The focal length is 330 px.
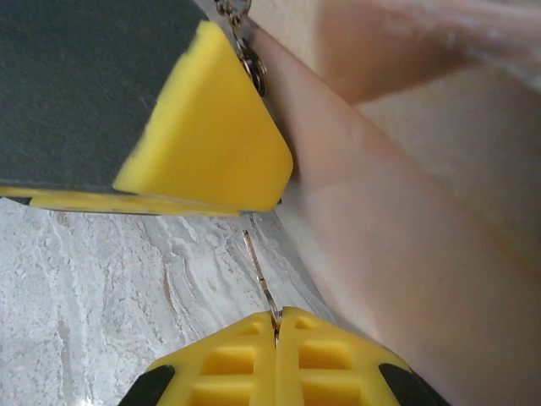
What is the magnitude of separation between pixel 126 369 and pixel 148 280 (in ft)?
0.141

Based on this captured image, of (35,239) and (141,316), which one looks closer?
(141,316)

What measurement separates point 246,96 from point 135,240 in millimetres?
148

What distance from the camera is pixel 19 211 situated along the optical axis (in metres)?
0.213

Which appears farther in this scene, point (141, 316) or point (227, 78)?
point (141, 316)

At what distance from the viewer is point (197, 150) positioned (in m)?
0.060

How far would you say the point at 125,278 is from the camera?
178 mm

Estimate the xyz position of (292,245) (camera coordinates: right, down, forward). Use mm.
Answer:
(11, 22, 174)

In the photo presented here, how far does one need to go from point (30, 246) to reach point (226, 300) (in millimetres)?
130

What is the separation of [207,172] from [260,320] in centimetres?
4.2

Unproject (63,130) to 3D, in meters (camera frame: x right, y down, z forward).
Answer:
(-0.033, -0.011, 0.051)

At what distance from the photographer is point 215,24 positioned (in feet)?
0.199

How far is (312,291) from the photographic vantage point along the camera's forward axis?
6.31 inches

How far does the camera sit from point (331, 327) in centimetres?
7.9

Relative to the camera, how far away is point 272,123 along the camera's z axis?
7.6cm

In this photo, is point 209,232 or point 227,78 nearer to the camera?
point 227,78

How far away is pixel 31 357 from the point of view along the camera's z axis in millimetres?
163

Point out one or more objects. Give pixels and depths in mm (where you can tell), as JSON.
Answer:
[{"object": "key", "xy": [260, 274]}, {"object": "marbled table", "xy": [102, 280], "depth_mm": 179}]
